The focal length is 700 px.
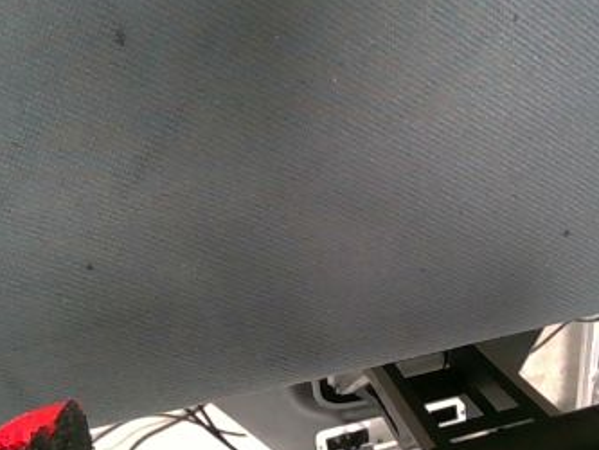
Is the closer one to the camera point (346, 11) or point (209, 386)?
point (346, 11)

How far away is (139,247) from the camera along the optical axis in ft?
0.47

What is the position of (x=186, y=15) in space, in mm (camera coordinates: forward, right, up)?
(125, -19, 36)

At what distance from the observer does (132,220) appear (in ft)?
0.46

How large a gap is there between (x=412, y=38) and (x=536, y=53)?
0.03m

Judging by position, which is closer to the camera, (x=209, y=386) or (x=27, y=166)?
(x=27, y=166)

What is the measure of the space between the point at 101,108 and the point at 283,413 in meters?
0.82

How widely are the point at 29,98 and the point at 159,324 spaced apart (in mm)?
53

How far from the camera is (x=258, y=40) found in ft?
0.42

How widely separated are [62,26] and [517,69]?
86 mm

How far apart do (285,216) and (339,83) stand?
1.15 inches

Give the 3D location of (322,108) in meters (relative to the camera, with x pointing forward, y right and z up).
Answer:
(0.137, 0.005, 0.022)

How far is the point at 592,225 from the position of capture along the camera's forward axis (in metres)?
0.16

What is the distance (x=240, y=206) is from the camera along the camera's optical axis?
143 mm

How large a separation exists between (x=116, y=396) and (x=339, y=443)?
0.84m

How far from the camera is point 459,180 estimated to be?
0.15 meters

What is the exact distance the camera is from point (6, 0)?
12.0cm

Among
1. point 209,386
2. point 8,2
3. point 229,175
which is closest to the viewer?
point 8,2

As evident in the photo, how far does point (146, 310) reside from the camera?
149 millimetres

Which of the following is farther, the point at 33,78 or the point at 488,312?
the point at 488,312

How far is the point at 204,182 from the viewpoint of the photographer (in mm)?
140

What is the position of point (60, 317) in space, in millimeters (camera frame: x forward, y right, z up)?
(146, -49, -19)

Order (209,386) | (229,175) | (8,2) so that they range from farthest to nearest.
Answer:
(209,386)
(229,175)
(8,2)
